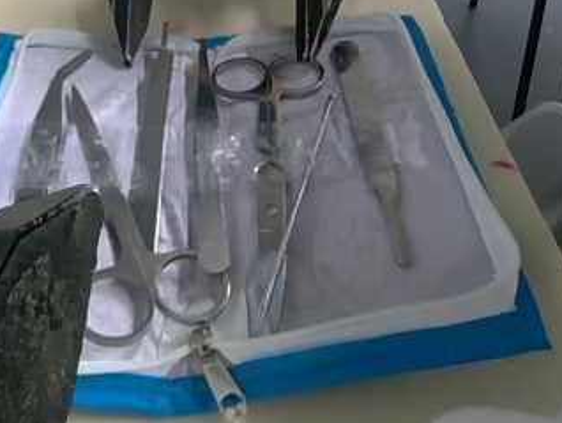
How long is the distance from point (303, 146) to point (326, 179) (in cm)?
1.8

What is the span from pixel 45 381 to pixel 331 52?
239 mm

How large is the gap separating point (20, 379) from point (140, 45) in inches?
9.36

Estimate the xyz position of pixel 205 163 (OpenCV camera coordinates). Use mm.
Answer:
(-26, -17, 246)

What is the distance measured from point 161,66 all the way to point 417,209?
122 mm

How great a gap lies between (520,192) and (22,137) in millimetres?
179

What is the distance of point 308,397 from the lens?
197mm

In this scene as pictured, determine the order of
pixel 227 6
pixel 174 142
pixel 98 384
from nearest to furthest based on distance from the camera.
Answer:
pixel 98 384
pixel 174 142
pixel 227 6

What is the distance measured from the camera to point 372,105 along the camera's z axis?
0.270m

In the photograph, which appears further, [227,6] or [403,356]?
[227,6]

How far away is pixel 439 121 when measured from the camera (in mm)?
259

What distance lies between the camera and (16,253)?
72 millimetres

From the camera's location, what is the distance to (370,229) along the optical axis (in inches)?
9.20

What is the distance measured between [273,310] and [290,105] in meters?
0.092

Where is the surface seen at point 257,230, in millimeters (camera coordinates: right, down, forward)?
(-8, 6, 231)

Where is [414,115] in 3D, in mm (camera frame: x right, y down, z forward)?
(51, -36, 264)

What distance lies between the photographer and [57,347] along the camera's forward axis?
8.3 cm

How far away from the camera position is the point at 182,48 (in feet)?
0.960

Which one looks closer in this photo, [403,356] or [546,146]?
[403,356]

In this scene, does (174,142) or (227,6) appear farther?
(227,6)

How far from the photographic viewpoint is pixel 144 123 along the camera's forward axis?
25.8cm

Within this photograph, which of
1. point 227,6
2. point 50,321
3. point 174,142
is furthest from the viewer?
point 227,6

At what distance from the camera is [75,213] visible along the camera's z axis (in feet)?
0.299
